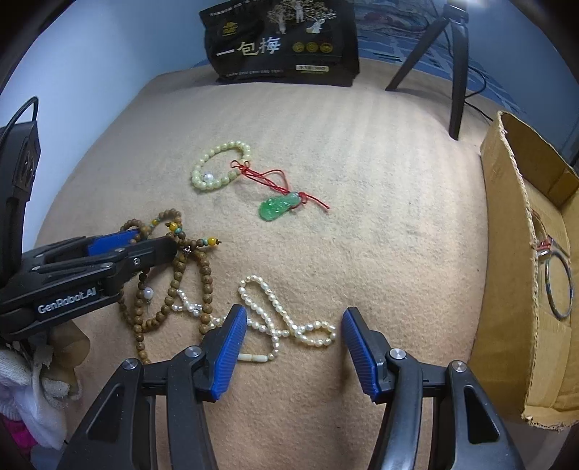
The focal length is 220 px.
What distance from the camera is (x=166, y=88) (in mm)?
339

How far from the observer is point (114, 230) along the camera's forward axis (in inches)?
7.03

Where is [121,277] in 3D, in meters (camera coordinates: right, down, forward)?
(-0.094, 0.015, 0.097)

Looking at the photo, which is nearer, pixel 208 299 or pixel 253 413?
pixel 253 413

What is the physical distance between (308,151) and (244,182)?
2.48 inches

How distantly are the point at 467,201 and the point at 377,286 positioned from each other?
0.12 metres

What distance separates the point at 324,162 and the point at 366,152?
0.04m

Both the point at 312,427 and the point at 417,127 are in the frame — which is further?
the point at 417,127

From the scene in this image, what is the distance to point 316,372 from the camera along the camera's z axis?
111mm

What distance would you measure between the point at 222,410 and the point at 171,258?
10.9cm

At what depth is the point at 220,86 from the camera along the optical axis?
285 millimetres

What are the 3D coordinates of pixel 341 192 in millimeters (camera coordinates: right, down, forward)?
(37, -44, 159)

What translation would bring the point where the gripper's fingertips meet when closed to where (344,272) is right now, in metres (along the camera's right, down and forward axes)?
(0.031, -0.023, 0.004)

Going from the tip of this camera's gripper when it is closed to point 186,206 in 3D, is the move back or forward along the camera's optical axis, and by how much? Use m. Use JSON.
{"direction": "forward", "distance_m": 0.045}

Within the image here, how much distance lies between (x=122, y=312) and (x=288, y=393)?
5.62 inches

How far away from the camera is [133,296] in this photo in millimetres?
145

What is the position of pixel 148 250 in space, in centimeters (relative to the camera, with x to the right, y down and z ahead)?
(-9.1, 0.0, 12.1)

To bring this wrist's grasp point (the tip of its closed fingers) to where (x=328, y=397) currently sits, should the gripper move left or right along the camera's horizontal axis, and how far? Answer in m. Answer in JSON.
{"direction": "right", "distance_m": 0.019}

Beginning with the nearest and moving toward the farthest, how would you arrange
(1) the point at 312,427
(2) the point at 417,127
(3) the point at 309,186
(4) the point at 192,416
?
(4) the point at 192,416 < (1) the point at 312,427 < (3) the point at 309,186 < (2) the point at 417,127

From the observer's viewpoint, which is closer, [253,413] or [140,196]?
[253,413]

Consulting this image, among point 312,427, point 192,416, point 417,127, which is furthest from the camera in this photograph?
point 417,127

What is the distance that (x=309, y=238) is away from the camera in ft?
0.48

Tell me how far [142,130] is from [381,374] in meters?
0.42

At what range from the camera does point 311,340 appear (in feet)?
0.39

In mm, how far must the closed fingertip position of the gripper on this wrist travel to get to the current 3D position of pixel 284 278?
22

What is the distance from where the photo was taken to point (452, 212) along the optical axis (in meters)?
0.14

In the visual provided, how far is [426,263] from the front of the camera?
127mm
